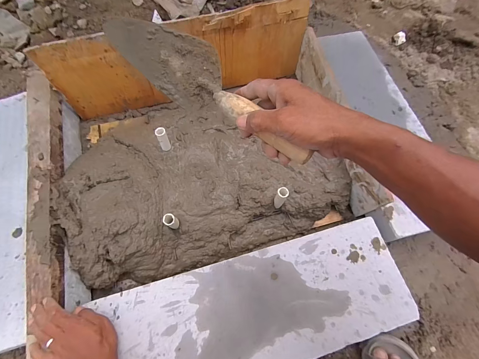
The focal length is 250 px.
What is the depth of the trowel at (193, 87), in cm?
31.6
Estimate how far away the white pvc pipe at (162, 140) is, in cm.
58.0
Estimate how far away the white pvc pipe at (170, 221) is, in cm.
52.6
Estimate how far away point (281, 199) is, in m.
0.553
